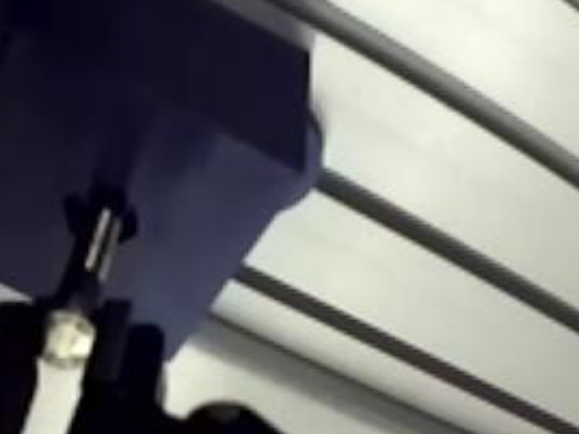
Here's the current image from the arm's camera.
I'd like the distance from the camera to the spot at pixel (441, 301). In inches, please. Approx. 12.0 inches
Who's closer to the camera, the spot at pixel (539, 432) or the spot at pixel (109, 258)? The spot at pixel (109, 258)
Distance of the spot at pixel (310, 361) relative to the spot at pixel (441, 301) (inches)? Approx. 2.3 inches
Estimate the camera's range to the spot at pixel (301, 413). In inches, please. Approx. 12.9 inches
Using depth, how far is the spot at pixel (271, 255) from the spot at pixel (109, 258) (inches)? Approx. 4.3 inches
